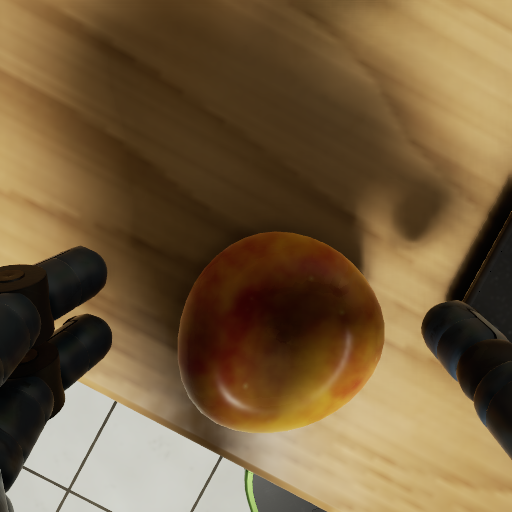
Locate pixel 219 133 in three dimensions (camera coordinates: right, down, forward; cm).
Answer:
(-1.6, -5.4, 17.8)

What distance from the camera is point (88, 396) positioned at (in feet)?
3.43

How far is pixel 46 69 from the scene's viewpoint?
176mm

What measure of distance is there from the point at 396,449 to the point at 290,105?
6.37 inches

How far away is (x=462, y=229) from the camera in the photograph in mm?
180

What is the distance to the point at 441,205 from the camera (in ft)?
0.59

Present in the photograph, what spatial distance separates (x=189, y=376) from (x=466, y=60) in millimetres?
176

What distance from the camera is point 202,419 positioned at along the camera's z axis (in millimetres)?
181

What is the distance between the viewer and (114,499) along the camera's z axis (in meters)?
1.05

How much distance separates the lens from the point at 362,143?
179 mm

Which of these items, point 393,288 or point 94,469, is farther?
point 94,469

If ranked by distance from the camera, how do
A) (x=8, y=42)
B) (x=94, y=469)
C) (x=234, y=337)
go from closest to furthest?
(x=234, y=337)
(x=8, y=42)
(x=94, y=469)

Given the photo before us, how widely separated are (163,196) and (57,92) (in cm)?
6.5

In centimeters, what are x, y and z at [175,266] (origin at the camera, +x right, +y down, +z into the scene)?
(-3.6, 0.5, 17.9)

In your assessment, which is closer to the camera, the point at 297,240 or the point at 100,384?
the point at 297,240

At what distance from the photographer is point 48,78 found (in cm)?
17.6

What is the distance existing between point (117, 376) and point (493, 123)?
20.2cm

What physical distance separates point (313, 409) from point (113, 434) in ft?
3.57

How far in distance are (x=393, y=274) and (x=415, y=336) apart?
3.0 cm

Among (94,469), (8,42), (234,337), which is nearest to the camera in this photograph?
(234,337)

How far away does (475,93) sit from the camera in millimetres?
179

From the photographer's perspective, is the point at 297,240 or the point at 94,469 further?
the point at 94,469

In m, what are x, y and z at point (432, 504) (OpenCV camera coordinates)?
(0.080, 0.113, 0.184)
